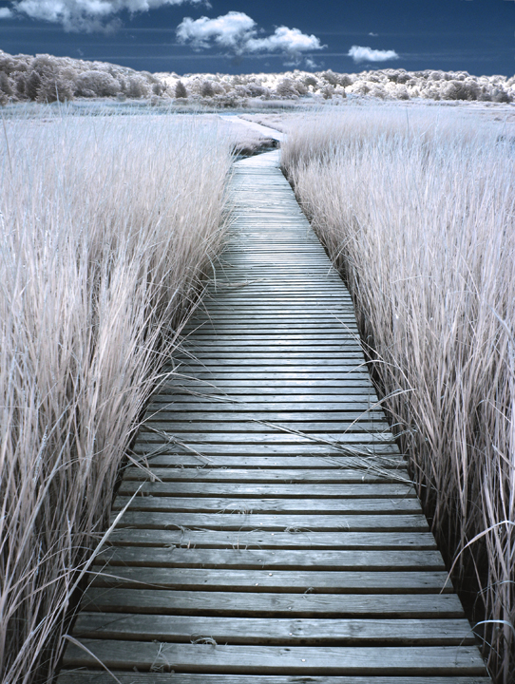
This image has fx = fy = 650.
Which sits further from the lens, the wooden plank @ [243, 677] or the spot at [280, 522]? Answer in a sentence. That's the spot at [280, 522].
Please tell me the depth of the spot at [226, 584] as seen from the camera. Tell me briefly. Close to 2.04 metres.
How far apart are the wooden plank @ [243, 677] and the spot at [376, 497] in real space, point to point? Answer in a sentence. It comes to 0.87 metres.
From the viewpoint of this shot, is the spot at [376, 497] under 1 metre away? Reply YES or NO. NO
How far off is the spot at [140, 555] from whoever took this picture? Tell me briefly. Looks like 2.15 metres.
